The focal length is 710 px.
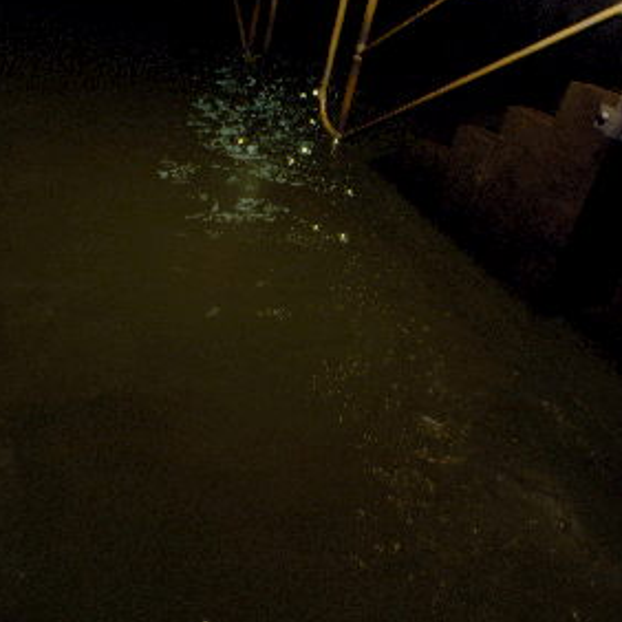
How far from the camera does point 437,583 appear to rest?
167cm

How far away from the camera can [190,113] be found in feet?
14.2

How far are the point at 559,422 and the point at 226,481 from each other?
1.18 metres

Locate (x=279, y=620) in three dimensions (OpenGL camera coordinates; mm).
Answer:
(-62, -643, -1503)

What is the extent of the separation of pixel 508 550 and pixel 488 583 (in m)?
0.14

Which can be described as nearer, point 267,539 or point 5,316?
point 267,539

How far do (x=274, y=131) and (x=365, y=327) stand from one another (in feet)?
7.25

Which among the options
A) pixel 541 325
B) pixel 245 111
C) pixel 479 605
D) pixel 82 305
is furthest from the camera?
pixel 245 111

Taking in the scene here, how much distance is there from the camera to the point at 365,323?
8.63 feet

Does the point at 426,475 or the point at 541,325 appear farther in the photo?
the point at 541,325

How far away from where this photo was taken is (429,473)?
2.00 m

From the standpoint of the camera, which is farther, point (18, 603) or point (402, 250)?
point (402, 250)

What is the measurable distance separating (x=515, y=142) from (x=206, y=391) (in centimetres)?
145

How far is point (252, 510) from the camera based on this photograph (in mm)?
1743

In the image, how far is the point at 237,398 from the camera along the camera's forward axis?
6.87ft

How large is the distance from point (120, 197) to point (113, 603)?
6.53ft

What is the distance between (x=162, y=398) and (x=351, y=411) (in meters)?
0.56

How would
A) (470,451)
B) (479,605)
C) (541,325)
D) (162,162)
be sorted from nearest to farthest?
(479,605)
(470,451)
(541,325)
(162,162)

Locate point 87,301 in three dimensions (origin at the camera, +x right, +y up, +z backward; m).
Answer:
(-0.73, 0.04, -2.35)

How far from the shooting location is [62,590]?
146 centimetres

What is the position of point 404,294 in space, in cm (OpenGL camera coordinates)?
(40, 8, -290)

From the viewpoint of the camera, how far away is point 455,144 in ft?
9.49

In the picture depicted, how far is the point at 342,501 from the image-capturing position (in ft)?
6.01
